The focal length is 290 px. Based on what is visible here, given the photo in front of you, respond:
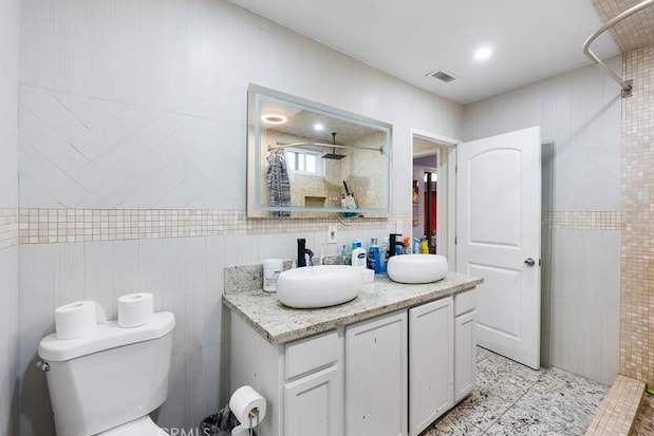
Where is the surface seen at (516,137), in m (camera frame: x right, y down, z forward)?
(1.54, -0.65, 2.33)

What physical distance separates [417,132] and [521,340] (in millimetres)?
1896

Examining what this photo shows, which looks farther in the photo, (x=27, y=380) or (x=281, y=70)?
(x=281, y=70)

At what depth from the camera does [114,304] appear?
48.0 inches

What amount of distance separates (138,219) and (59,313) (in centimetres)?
43

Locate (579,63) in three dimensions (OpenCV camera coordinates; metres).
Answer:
(1.85, -1.13, 2.10)

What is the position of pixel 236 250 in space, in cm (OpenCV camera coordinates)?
(-48, 17, 153)

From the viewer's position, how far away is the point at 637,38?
5.90 feet

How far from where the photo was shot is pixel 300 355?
1.08 metres

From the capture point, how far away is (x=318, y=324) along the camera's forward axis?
1103mm

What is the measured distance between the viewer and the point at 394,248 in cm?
203

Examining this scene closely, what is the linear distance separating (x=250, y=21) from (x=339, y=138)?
818mm

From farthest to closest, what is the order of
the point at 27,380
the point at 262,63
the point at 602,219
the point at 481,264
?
1. the point at 481,264
2. the point at 602,219
3. the point at 262,63
4. the point at 27,380

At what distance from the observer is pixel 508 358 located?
241 cm

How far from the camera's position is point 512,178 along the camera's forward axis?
2358mm

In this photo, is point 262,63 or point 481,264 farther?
point 481,264

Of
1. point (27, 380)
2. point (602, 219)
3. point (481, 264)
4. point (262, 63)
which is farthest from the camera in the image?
point (481, 264)

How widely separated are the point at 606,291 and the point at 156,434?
2797 millimetres

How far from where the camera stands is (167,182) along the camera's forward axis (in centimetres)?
134

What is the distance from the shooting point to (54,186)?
3.64ft

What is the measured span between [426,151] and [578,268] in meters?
1.72

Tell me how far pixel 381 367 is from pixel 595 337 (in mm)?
1863
